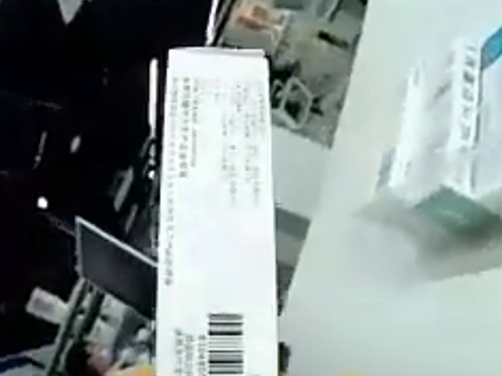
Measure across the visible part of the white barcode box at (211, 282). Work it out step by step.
Real size ≈ 2.8 cm
Endpoints: (159, 282), (274, 282)
Apparent size = 274 − 159 = 115 px
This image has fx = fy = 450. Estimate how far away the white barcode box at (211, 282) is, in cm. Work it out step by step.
Distance = focal length × real size / apparent size = 450 × 2.8 / 115 = 11.0 cm
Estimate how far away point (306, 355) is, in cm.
50.1
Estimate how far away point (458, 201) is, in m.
0.24
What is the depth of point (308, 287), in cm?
60.4
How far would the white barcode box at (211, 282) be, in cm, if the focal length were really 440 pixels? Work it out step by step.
Distance = focal length × real size / apparent size = 440 × 2.8 / 115 = 10.7 cm
